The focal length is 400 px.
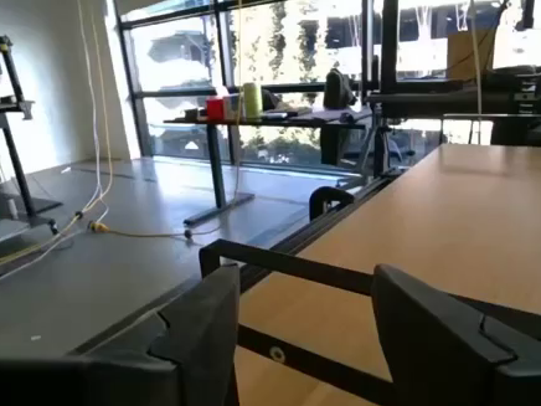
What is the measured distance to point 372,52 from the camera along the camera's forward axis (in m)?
3.02

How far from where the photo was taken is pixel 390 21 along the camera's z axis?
1074 mm

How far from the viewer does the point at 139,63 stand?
427.9 centimetres

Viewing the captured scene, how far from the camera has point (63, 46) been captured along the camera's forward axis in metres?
4.02

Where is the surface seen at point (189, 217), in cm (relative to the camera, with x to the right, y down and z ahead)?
(-55.9, 10.4, 277.1)

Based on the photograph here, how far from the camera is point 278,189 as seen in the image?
3197 millimetres

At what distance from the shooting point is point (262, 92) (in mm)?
2507

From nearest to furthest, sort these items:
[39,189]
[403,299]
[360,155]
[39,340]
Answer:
1. [403,299]
2. [39,340]
3. [360,155]
4. [39,189]

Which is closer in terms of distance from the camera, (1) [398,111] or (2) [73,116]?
(1) [398,111]

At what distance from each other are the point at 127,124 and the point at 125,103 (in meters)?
0.22

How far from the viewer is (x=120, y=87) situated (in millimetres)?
4273

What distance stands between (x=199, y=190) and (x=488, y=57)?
2606mm

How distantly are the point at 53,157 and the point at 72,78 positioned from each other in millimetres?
823

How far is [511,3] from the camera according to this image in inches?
34.67

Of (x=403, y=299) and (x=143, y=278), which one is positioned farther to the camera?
(x=143, y=278)

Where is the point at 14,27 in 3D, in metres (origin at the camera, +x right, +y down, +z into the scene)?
(-2.336, -1.595, 3.671)

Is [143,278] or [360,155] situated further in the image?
[360,155]

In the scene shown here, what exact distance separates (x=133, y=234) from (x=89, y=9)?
2.75 meters

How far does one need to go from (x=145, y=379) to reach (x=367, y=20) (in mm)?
3284

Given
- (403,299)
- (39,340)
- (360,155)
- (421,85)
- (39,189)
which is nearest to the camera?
(403,299)

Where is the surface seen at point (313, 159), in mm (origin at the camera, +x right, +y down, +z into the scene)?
(368, -371, 3457)

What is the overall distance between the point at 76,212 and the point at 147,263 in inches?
41.77

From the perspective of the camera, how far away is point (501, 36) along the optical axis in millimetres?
1008
